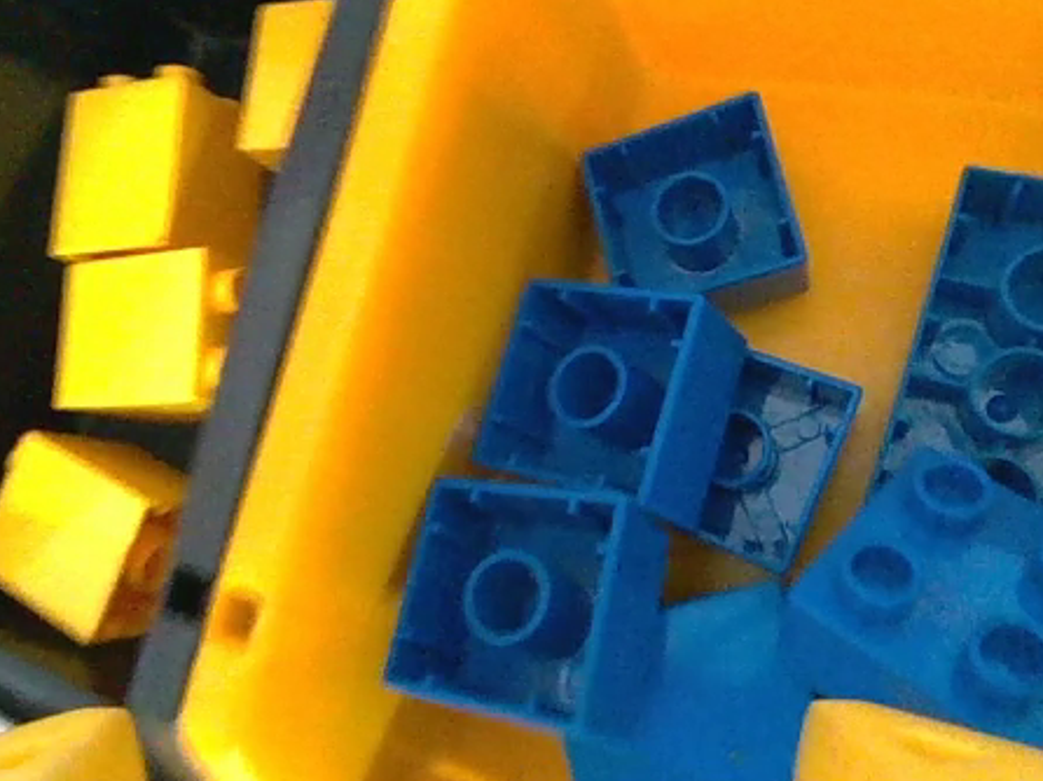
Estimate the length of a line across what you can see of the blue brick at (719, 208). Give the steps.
Physical size ~ 3.1 cm
Endpoints: (604, 244), (787, 188)
Size in pixels = sqrt((787 - 604)**2 + (244 - 188)**2) = 191 px
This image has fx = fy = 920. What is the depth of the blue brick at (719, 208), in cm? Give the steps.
Depth = focal length * physical size / size in pixels = 920 * 3.1 / 191 = 14.9 cm
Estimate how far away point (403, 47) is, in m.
0.120
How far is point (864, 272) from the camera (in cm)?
16.1
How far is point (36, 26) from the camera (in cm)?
20.0
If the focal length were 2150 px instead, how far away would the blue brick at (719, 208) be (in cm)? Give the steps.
Depth = focal length * physical size / size in pixels = 2150 * 3.1 / 191 = 34.9 cm
